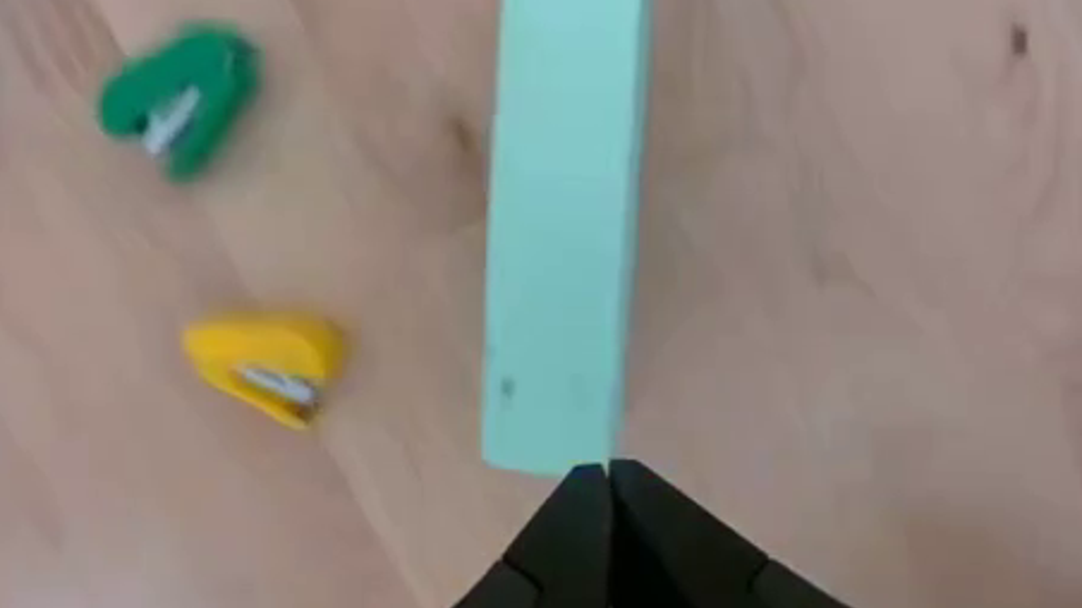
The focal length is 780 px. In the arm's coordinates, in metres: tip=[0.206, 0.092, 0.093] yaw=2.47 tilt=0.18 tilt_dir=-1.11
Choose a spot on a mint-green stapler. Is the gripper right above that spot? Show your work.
Mint-green stapler: at (563, 187)
Going straight down, the gripper lands at: (620, 385)
Error right in the picture ≈ -0.013 m
Error up in the picture ≈ 0.038 m
Picture right, in the arm's axes = (cos(yaw), sin(yaw)) = (cos(2.47), sin(2.47)) = (-0.783, 0.622)
Picture up, in the arm's axes = (-sin(yaw), cos(yaw)) = (-0.622, -0.783)
Move = error right × picture right + error up × picture up = -0.013 × (-0.783, 0.622) + 0.038 × (-0.622, -0.783) = (-0.013, -0.038) m
New position = tip + move = (0.206, 0.092) + (-0.013, -0.038) = (0.193, 0.054) m
Length of the move = √((-0.013)² + (-0.038)²) = 0.040 m
Lined up (within 0.02 m)? 0.040 ≥ 0.02, so no
